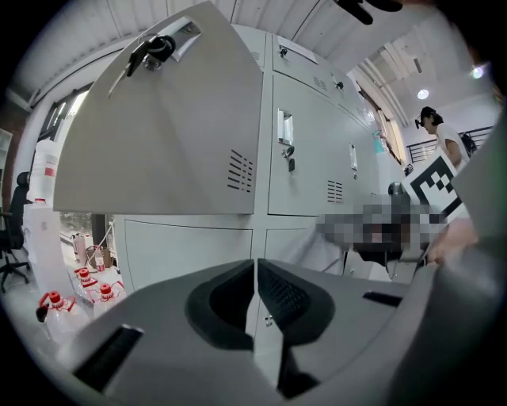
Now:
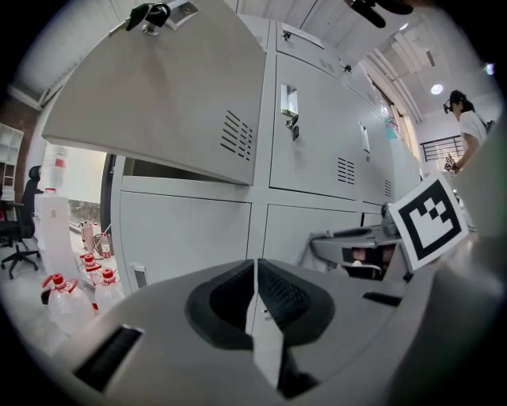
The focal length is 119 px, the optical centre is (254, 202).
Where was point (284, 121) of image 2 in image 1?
[281, 150]
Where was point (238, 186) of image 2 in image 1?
[240, 216]
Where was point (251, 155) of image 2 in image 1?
[251, 186]
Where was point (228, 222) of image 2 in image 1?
[232, 248]
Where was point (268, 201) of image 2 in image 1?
[266, 227]
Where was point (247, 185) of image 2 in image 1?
[248, 214]
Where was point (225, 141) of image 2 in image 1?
[231, 181]
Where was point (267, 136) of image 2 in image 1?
[265, 166]
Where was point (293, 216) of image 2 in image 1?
[288, 238]
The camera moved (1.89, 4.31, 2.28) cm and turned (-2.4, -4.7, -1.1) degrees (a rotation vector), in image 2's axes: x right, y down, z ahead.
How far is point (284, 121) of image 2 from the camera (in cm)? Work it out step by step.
Match in image 1: (281, 150)
Lens distortion: too large to triangulate
Depth by eye ≈ 22.0 cm
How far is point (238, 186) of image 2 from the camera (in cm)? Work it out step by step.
Match in image 1: (240, 216)
Lens distortion: small
Without the rotation = (240, 216) rotated by (2.4, 4.7, 1.1) degrees = (250, 211)
Parallax in y = 211 - 186 = 25 px
Pixels from centre = 211 - 202 = 9 px
Depth = (focal length · move down - pixels from centre · move ahead) / parallax = (119 · 4.31 - 9 · 2.28) / 25 = (512.89 - 20.52) / 25 = 492.37 / 25 = 19.7 cm
